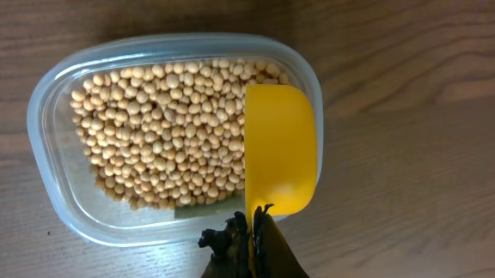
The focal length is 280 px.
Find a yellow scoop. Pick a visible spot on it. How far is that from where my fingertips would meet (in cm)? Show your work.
Where the fingertips would meet: at (241, 240), depth ≈ 9.5 cm
Yellow scoop: at (280, 122), depth ≈ 10.8 cm
Ahead = object depth - fingertip depth = 10.8 - 9.5 = 1.3 cm
Right of the fingertips ≈ 1.5 cm
Down from the fingertips ≈ -4.1 cm
Straight-line distance = sqrt(ahead^2 + right^2 + down^2) = sqrt(1.3^2 + 1.5^2 + (-4.1)^2) = 4.6 cm
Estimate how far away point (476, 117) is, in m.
0.28
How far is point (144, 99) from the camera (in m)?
0.16
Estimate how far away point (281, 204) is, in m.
0.11
